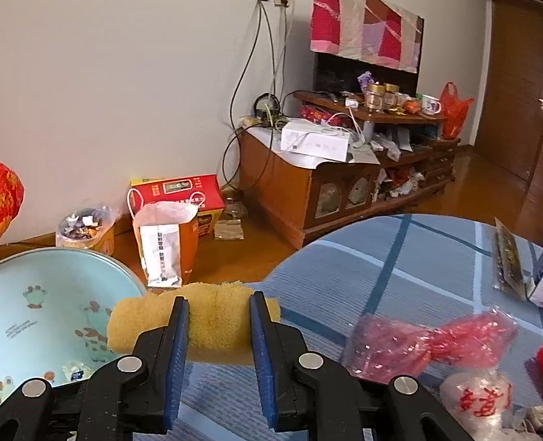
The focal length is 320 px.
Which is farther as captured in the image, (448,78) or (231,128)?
(448,78)

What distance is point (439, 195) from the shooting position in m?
2.048

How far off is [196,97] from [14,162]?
0.794 m

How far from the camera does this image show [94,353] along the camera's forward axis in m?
0.338

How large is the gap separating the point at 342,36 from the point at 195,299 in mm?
1496

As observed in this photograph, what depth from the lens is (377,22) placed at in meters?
1.351

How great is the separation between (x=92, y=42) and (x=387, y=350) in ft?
4.061

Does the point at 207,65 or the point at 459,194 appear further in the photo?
the point at 459,194

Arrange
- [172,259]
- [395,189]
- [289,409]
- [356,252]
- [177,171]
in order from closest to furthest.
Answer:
1. [289,409]
2. [356,252]
3. [172,259]
4. [177,171]
5. [395,189]

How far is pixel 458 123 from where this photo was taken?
167.3 centimetres

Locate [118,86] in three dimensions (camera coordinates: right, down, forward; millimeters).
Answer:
(-563, -519, 1028)

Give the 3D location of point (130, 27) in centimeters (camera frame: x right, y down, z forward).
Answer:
(-49.3, -73.4, 94.3)

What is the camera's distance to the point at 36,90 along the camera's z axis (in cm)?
83.9

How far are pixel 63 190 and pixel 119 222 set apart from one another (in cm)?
27.4

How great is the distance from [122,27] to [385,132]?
4.029 ft

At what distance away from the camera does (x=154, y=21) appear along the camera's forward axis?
3.226ft

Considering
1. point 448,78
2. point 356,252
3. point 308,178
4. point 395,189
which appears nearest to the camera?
point 356,252

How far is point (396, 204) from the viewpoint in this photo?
1595 millimetres

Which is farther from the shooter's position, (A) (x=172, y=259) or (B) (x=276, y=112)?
(B) (x=276, y=112)

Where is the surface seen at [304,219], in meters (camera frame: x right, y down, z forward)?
(0.131, -0.003, 1.244)

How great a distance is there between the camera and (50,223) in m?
1.090

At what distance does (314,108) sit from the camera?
4.726 ft

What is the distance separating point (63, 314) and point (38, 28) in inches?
41.78
